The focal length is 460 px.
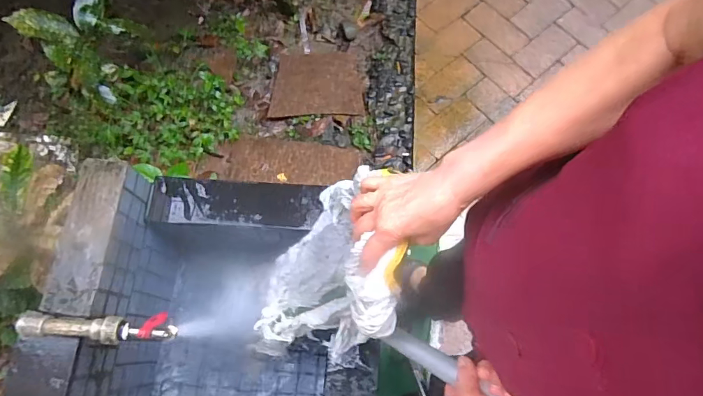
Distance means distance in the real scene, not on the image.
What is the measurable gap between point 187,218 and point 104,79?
0.382 meters

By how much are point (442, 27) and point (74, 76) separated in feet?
3.679

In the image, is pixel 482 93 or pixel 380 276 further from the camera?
pixel 482 93

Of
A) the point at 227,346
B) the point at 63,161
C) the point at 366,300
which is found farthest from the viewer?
the point at 63,161

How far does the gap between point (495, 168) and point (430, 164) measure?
101.2 centimetres

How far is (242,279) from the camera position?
1.183 meters

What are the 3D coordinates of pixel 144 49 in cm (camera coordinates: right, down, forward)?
(-66.9, -47.7, 143.5)

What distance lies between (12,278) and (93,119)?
580mm

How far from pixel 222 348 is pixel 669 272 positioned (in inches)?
44.88

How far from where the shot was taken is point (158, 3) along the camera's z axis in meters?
1.509

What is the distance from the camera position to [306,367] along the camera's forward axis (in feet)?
3.926

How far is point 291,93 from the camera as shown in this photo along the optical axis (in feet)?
4.892

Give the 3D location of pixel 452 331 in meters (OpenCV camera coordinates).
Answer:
(0.264, 0.348, 1.227)

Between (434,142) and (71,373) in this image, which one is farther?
(434,142)

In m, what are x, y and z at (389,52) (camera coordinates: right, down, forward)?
(0.132, -0.504, 1.557)

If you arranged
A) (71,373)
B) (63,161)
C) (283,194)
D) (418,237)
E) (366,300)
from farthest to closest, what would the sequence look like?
1. (63,161)
2. (283,194)
3. (71,373)
4. (366,300)
5. (418,237)

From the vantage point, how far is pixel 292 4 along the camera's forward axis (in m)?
1.557

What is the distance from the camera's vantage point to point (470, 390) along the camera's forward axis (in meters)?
0.414

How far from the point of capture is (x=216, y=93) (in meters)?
1.413

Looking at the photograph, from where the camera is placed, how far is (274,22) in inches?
61.16

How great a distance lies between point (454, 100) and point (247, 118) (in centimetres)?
67.0

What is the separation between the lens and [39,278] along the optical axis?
3.183 ft
